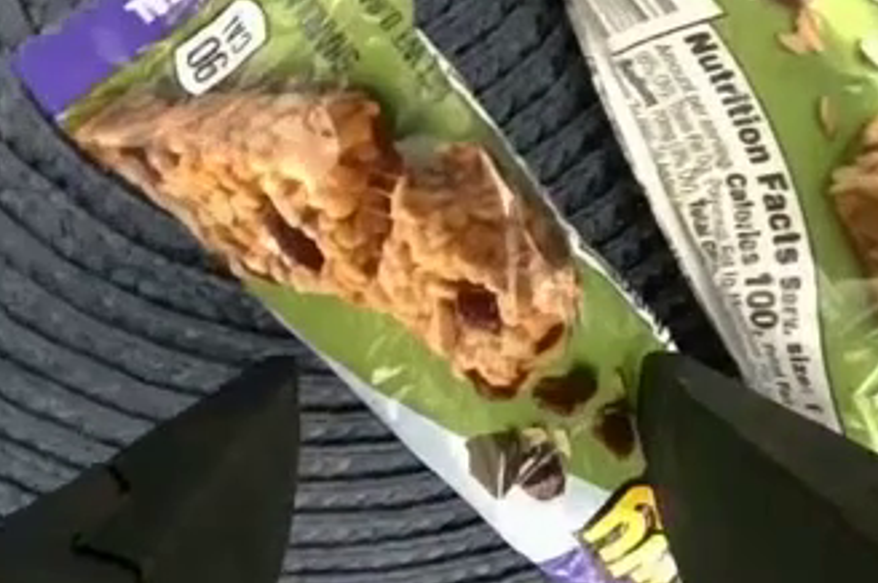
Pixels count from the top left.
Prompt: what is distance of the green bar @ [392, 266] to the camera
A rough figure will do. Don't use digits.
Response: Ninety-six millimetres

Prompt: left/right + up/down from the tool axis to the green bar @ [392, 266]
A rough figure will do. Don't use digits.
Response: Left by eleven millimetres / up by twenty millimetres

